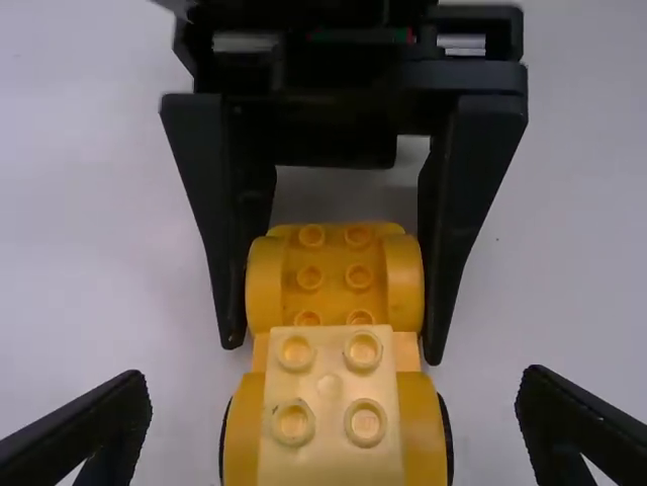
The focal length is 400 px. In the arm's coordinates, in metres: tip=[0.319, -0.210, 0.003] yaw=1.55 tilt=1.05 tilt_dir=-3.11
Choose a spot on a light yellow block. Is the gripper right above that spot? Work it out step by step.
Light yellow block: pixel (331, 407)
Going straight down, the gripper lands at: (334, 391)
Gap right in the image ~ -0.001 m
Gap up in the image ~ -0.003 m
Image right, in the arm's axes = (cos(yaw), sin(yaw)) = (cos(1.55), sin(1.55)) = (0.021, 1.000)
Image up, in the arm's axes = (-sin(yaw), cos(yaw)) = (-1.000, 0.021)
Move = gap right * image right + gap up * image up = -0.001 * (0.021, 1.000) + (-0.003) * (-1.000, 0.021) = (0.003, -0.001) m
Goal = tip + move = (0.319, -0.210) + (0.003, -0.001) = (0.322, -0.211) m
Distance to move = sqrt(0.003**2 + (-0.001)**2) = 0.003 m
Lined up (within 0.02 m)? 0.003 < 0.02, so yes
